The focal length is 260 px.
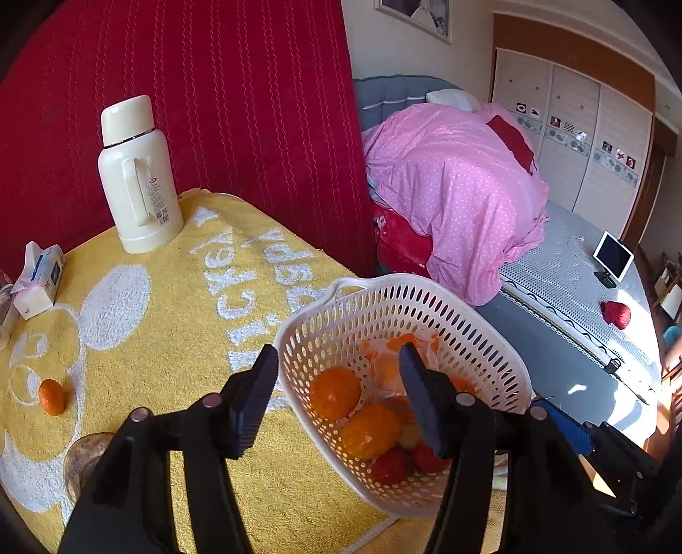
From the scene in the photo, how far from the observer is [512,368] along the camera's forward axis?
0.171 meters

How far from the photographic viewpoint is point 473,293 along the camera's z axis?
892 millimetres

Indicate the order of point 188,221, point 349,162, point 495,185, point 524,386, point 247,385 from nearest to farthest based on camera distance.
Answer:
point 247,385 < point 524,386 < point 188,221 < point 495,185 < point 349,162

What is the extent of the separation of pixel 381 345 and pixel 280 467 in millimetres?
128

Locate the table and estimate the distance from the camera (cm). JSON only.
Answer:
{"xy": [171, 341], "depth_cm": 22.9}

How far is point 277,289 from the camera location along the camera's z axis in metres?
0.291

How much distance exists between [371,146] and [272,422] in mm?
1320

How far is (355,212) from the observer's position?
1124 millimetres

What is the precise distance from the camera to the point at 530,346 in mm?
834

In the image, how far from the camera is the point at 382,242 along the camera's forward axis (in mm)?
1226

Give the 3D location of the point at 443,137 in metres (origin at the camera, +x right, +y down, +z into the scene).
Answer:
(0.478, -0.658, 0.995)

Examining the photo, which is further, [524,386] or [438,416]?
[524,386]

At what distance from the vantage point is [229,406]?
7.2 centimetres

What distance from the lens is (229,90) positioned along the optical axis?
2.072ft

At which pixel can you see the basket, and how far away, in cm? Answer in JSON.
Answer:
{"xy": [426, 294], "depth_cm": 23.1}

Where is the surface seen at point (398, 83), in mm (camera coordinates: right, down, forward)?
(375, -1223, 1248)

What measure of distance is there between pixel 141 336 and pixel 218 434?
24.5 cm

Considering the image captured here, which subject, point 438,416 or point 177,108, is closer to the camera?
point 438,416

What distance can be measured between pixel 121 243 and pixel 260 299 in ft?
1.045
